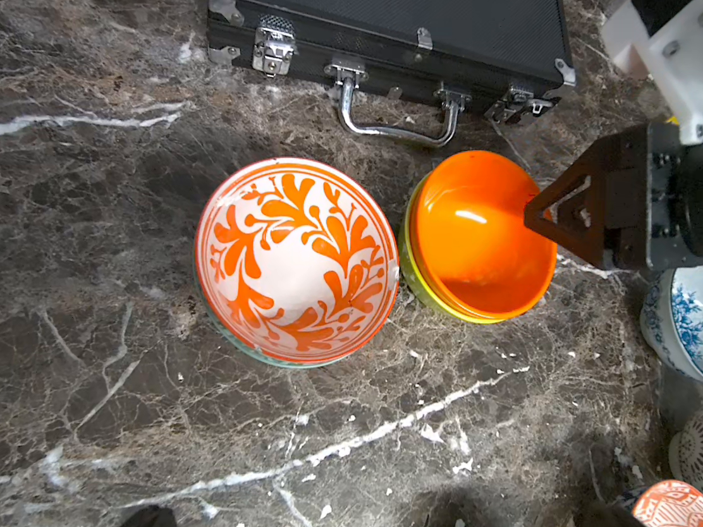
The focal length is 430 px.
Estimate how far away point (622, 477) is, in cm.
36.9
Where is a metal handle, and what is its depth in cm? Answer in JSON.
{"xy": [347, 79], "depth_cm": 32.5}
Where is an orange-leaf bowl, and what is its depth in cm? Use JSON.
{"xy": [296, 253], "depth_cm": 28.0}
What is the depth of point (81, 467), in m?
0.24
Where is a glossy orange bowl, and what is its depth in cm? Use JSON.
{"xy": [486, 263], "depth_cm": 32.5}
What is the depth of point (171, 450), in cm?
25.3
